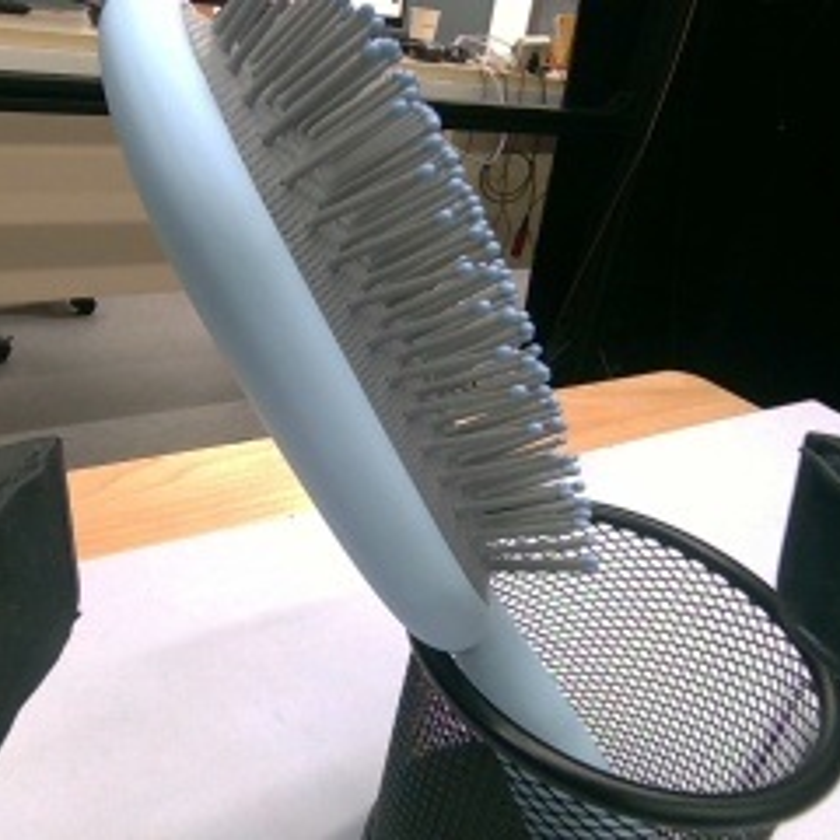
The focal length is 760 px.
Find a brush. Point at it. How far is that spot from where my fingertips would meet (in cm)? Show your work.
Where the fingertips would meet: pixel (408, 470), depth: about 11.4 cm
Brush: pixel (313, 204), depth: about 9.6 cm
Ahead = object depth - fingertip depth = 9.6 - 11.4 = -1.8 cm
Right of the fingertips: about -1.3 cm
Down from the fingertips: about -3.5 cm
Straight-line distance = sqrt(ahead^2 + right^2 + down^2) = sqrt((-1.8)^2 + (-1.3)^2 + (-3.5)^2) = 4.1 cm
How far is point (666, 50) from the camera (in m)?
1.175
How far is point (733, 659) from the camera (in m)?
0.173
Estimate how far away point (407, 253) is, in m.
0.100
